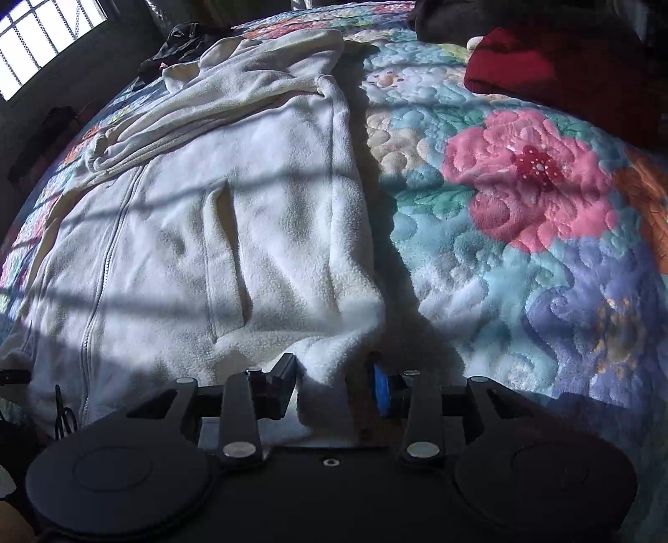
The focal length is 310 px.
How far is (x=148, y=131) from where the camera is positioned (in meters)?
0.333

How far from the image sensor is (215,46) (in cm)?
42.8

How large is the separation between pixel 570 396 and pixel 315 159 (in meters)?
0.243

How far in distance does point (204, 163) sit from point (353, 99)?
0.177 metres

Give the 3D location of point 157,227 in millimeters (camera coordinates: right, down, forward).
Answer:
(-163, -59, 259)

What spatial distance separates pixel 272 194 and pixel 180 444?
206 mm

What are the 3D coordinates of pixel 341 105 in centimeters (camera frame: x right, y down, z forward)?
(1.1, -18.4, 27.2)

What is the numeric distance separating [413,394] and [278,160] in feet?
0.745

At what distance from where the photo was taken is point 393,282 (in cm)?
18.6

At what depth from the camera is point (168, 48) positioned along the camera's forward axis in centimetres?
63.0

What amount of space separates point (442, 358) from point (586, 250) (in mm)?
132

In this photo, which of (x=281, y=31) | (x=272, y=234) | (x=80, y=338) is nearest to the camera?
(x=272, y=234)

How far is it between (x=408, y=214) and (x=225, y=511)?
0.201 meters

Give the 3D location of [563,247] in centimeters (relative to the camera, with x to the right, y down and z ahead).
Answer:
(15.9, -2.9, 16.7)

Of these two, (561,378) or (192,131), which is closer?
(561,378)

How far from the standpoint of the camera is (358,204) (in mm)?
202

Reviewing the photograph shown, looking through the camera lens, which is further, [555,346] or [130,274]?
[130,274]

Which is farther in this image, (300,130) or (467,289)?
(300,130)

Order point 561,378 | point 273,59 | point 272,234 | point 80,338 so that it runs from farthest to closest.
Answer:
point 273,59 → point 80,338 → point 272,234 → point 561,378

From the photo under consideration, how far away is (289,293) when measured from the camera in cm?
19.0

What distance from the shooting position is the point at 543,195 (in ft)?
0.613

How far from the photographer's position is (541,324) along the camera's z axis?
14.9 cm

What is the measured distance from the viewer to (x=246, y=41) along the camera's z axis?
0.421 meters
